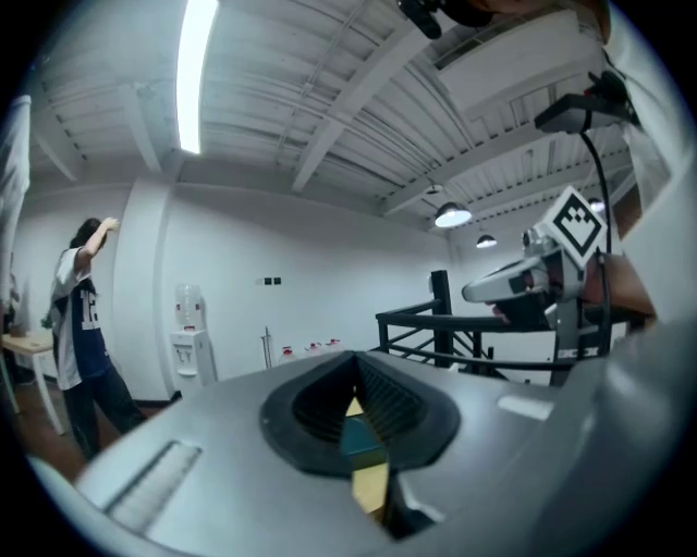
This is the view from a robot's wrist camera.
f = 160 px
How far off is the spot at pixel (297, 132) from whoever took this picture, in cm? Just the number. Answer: 143
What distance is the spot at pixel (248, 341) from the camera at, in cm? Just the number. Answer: 168
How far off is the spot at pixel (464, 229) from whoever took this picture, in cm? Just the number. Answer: 497
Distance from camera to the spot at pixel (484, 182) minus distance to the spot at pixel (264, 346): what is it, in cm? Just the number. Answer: 65
